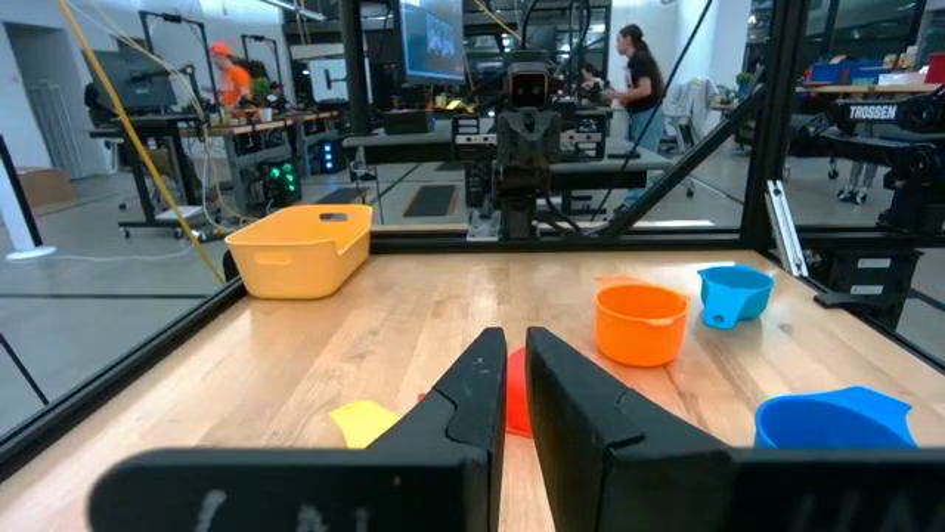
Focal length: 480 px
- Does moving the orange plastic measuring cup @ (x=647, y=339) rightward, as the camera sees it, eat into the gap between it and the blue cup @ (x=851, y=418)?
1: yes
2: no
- 1: yes
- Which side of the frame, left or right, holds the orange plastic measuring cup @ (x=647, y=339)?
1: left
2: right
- 2: right
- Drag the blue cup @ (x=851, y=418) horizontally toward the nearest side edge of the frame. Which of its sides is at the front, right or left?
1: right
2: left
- 1: right
